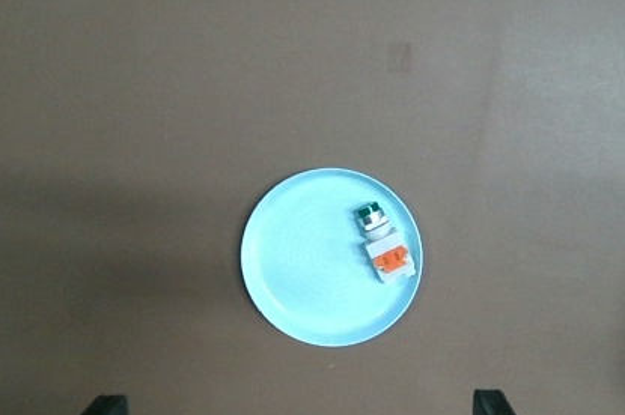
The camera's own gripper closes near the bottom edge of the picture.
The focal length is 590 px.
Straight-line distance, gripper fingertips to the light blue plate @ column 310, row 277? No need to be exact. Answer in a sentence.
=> Measured at the fingertips, my distance to the light blue plate @ column 310, row 277 is 18 inches.
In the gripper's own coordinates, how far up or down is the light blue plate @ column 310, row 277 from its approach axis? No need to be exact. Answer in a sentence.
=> The up/down move of the end effector in its own frame that lines it up with the light blue plate @ column 310, row 277 is 3 inches down.
